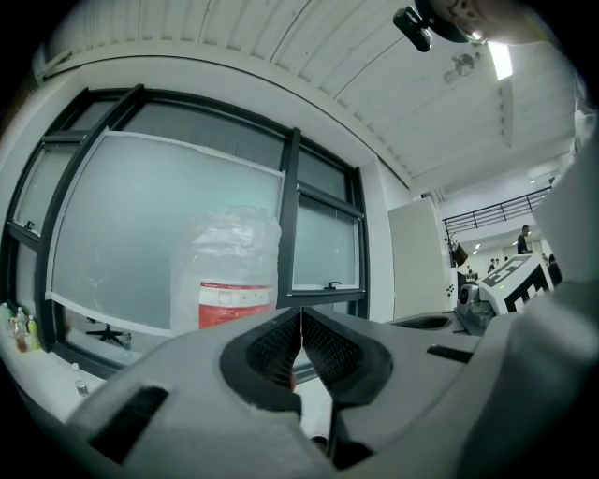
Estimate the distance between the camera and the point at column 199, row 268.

21.7cm

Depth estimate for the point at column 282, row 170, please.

114.0cm

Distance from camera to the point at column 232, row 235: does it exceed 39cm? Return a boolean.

false

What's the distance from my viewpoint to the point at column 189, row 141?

77.9cm

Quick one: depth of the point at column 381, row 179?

133.8cm

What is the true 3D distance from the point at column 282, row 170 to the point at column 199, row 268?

112.6cm

